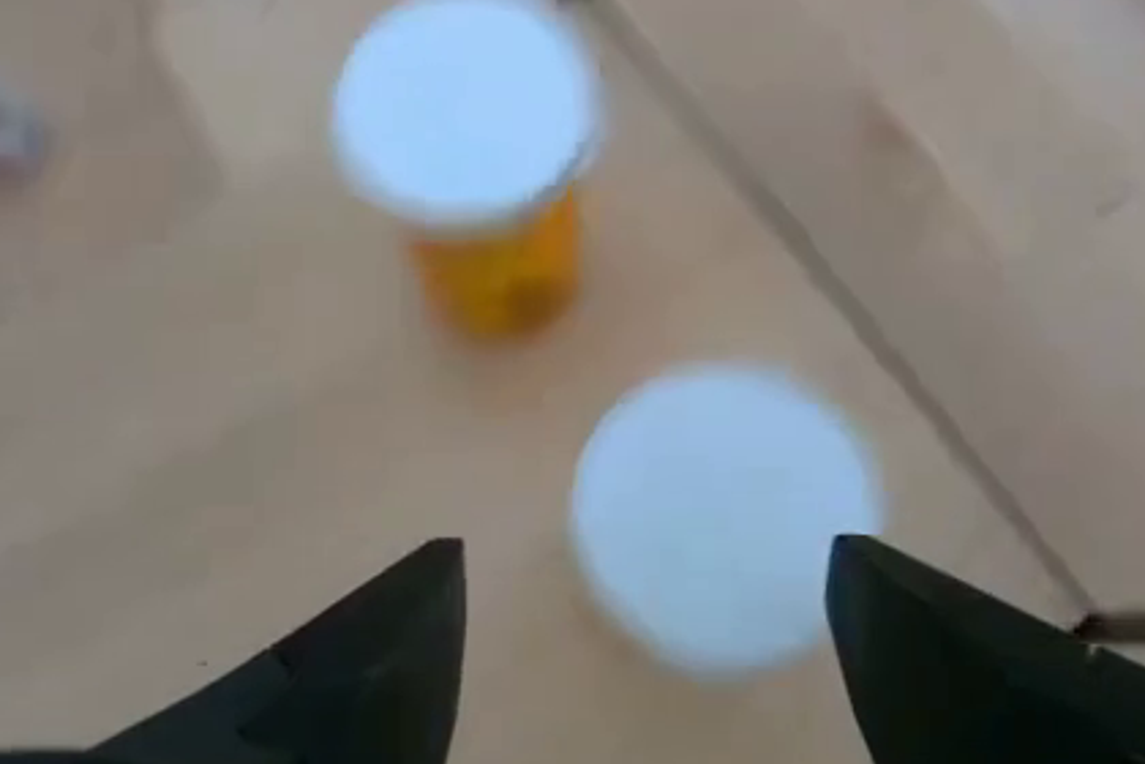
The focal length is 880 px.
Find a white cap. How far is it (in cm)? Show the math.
Location: (467, 83)
Opposite edges: (333, 106), (598, 106)
Apparent size = 598 - 333 = 265 px
Actual size: about 4.5 cm
Depth = focal length * actual size / apparent size = 880 * 4.5 / 265 = 14.9 cm
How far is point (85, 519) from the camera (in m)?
0.200
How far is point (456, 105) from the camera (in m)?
0.150
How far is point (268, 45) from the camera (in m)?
0.286
